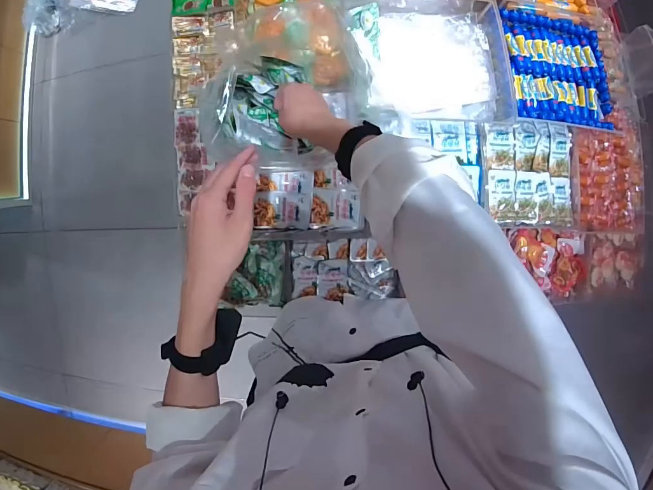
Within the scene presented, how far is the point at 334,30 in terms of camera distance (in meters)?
0.667

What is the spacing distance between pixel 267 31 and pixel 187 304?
22.90 inches

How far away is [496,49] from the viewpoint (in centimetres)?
59.7

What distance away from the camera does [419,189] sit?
12.87 inches

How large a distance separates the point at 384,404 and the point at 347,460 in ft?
0.337

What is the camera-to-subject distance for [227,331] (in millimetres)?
437

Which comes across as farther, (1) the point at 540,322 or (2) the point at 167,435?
(2) the point at 167,435

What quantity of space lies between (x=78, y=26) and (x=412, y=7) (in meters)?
1.718

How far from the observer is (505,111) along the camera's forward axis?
61.8 centimetres

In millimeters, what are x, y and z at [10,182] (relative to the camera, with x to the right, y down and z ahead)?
(-1478, -307, 1378)

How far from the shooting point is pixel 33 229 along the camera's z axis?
1.612 m

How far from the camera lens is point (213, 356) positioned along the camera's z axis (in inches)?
16.13

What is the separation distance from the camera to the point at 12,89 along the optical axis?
1344mm

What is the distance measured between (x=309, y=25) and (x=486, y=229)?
58.9 cm

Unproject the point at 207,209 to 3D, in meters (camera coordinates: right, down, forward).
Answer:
(-0.117, -0.036, 0.373)

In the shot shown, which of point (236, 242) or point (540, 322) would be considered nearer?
point (540, 322)

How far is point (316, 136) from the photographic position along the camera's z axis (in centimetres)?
44.7

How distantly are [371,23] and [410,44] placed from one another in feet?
0.318

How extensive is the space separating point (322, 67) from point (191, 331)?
0.546 metres

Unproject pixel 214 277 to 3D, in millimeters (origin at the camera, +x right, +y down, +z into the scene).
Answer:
(-112, 33, 379)
